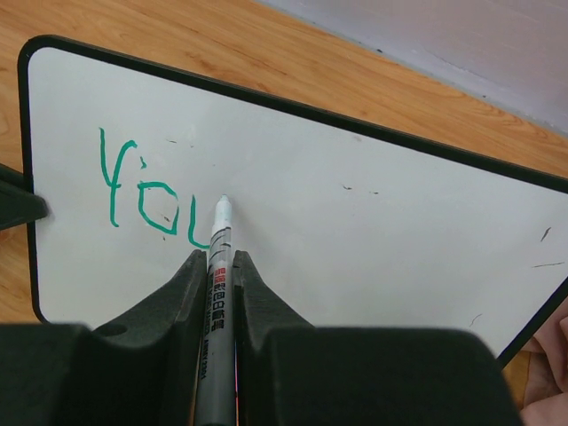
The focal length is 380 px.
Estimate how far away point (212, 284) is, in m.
0.122
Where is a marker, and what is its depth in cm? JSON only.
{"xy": [216, 394], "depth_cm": 8.2}
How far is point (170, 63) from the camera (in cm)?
44.6
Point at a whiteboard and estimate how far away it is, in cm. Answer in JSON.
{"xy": [401, 232], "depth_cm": 19.1}
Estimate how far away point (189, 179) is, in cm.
20.5
